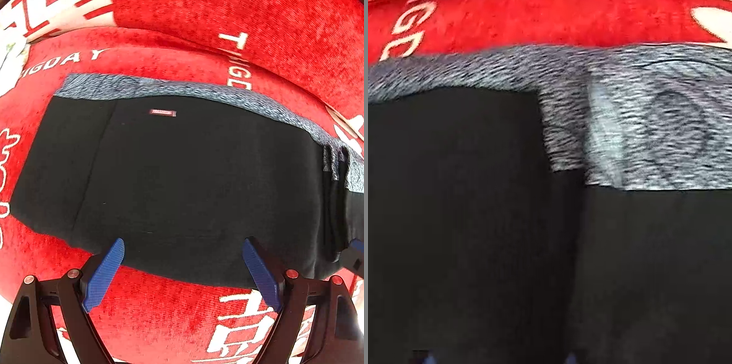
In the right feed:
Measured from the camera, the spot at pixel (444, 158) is 178 millimeters away.
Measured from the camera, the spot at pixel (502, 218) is 160 millimeters away.
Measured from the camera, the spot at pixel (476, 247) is 160 millimeters away.
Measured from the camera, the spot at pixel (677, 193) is 141 millimeters away.
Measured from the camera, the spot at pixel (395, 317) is 162 millimeters away.
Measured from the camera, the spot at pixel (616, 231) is 142 millimeters away.
